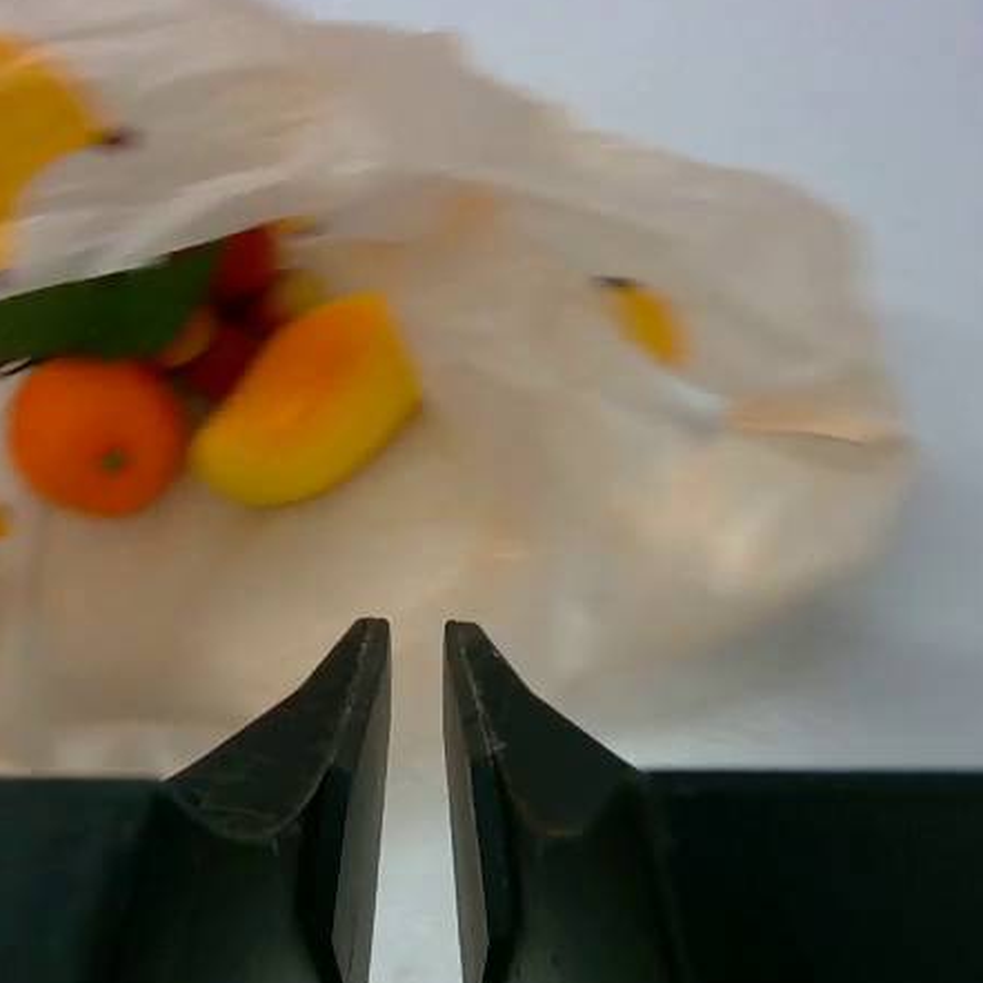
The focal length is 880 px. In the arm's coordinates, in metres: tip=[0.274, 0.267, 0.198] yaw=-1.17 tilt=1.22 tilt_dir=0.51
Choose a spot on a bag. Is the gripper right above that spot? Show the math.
Bag: at (503, 508)
Spot straight below the gripper: (577, 743)
Error right in the picture: about -0.024 m
Error up in the picture: about 0.096 m
Picture right, in the arm's axes = (cos(yaw), sin(yaw)) = (cos(-1.17), sin(-1.17)) = (0.390, -0.921)
Picture up, in the arm's axes = (-sin(yaw), cos(yaw)) = (0.921, 0.390)
Move = error right * picture right + error up * picture up = -0.024 * (0.390, -0.921) + 0.096 * (0.921, 0.390) = (0.079, 0.060) m
New position = tip + move = (0.274, 0.267) + (0.079, 0.060) = (0.353, 0.327) m
Distance to move = sqrt(0.079^2 + 0.060^2) = 0.099 m
Lined up (within 0.02 m)? 0.099 >= 0.02, so no
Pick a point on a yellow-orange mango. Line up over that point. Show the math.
Yellow-orange mango: at (325, 394)
Spot straight below the gripper: (577, 743)
Error right in the picture: about -0.087 m
Error up in the picture: about 0.137 m
Picture right, in the arm's axes = (cos(yaw), sin(yaw)) = (cos(-1.17), sin(-1.17)) = (0.390, -0.921)
Picture up, in the arm's axes = (-sin(yaw), cos(yaw)) = (0.921, 0.390)
Move = error right * picture right + error up * picture up = -0.087 * (0.390, -0.921) + 0.137 * (0.921, 0.390) = (0.092, 0.134) m
New position = tip + move = (0.274, 0.267) + (0.092, 0.134) = (0.366, 0.401) m
Distance to move = sqrt(0.092^2 + 0.134^2) = 0.163 m
Lined up to begin with (within 0.02 m)? 0.163 >= 0.02, so no
